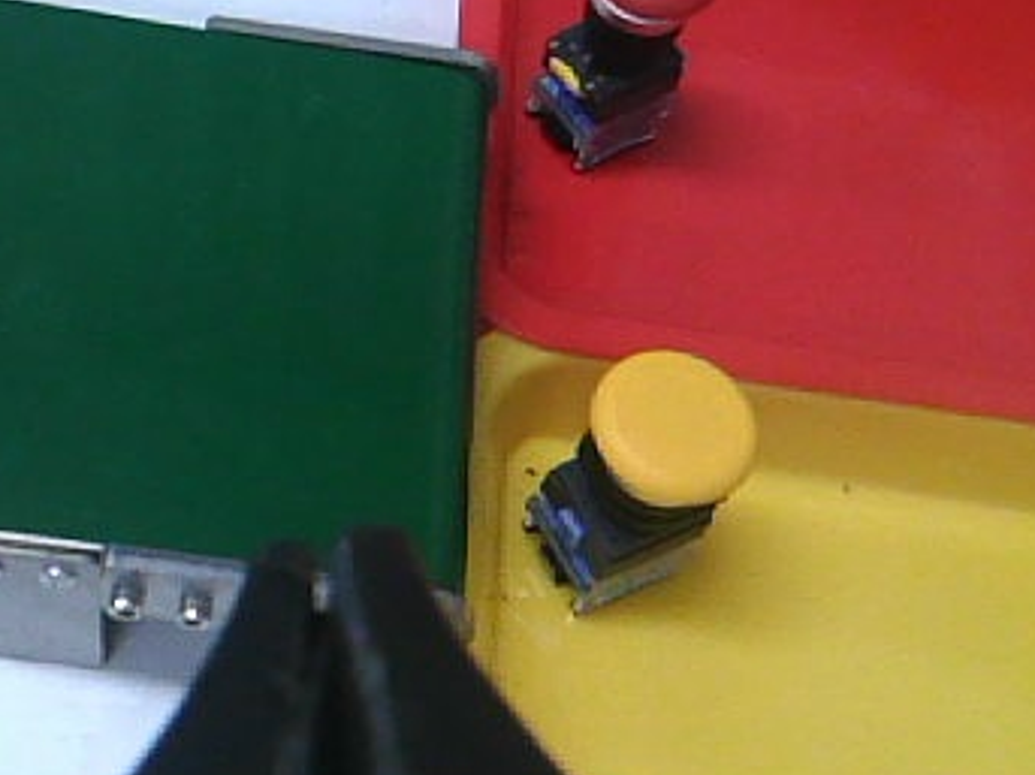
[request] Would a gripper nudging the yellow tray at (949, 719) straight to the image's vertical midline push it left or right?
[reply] left
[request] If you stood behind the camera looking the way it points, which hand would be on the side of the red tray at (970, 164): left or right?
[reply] right
